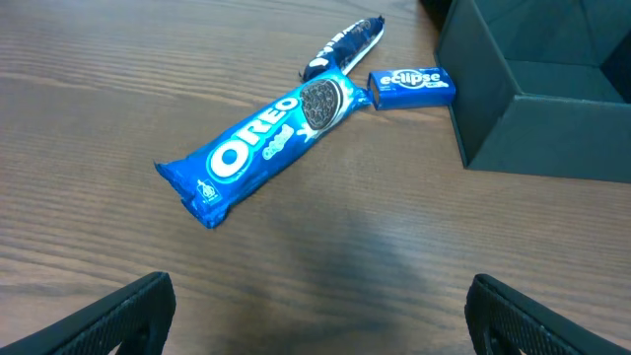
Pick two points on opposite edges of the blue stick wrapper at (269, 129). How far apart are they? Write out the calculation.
Real size ~ 16.1 cm
Edge pixels: (181, 198), (341, 74)
Apparent size = sqrt((341 - 181)**2 + (198 - 74)**2) = 202 px
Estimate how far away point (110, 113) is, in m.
0.294
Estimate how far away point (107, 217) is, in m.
0.230
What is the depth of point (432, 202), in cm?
25.0
